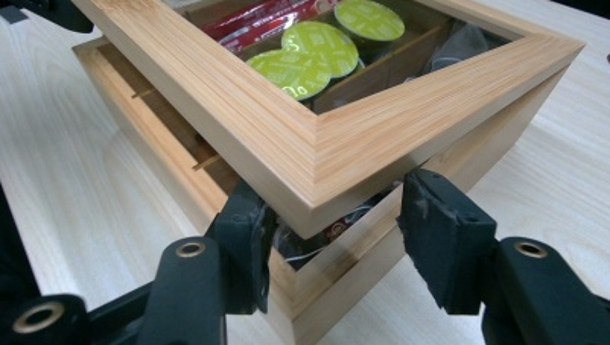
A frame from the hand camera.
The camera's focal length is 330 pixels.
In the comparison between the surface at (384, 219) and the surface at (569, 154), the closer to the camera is the surface at (384, 219).
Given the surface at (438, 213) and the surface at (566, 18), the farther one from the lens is the surface at (566, 18).
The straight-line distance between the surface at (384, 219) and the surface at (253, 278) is sixty-two millimetres.
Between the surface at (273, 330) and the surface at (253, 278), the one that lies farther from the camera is the surface at (273, 330).
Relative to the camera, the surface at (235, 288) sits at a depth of seventy-four millimetres.
